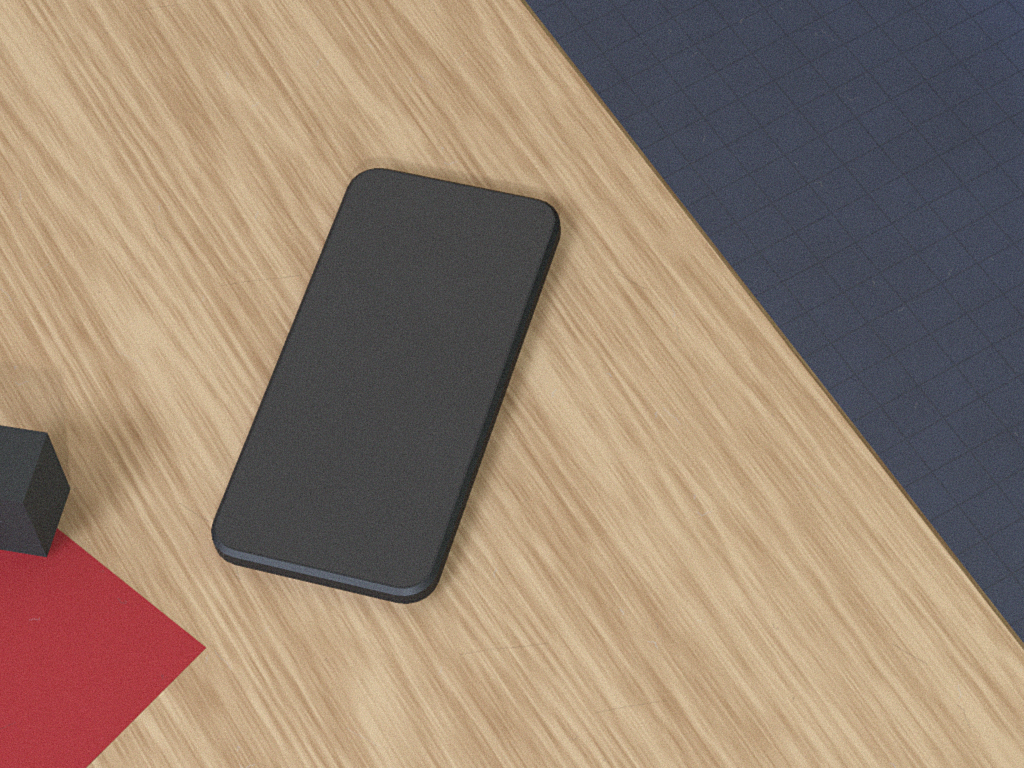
Q: Range to the phone at (x=388, y=386)?
[A] 873 mm [B] 477 mm
A: A
Q: Camera distance of the spot at (x=21, y=443)?
[A] 844 mm [B] 537 mm [C] 342 mm [D] 218 mm
A: A
Q: Depth reading at the spot at (x=524, y=321)?
[A] 1779 mm [B] 883 mm
A: B
Q: What's the range from the camera to the spot at (x=307, y=538)?
[A] 487 mm [B] 2564 mm [C] 848 mm [D] 1474 mm
A: C
Q: I need the actual distance from the phone at (x=388, y=386) to the spot at (x=868, y=461), not the on-screen one.
[A] 144 mm [B] 33 mm [C] 15 mm [D] 69 mm
A: A
Q: Depth of the spot at (x=253, y=464) from the viewer?
[A] 462 mm [B] 863 mm
A: B
Q: At what distance from the camera does the spot at (x=295, y=690) appear?
[A] 512 mm [B] 1348 mm [C] 831 mm
A: C
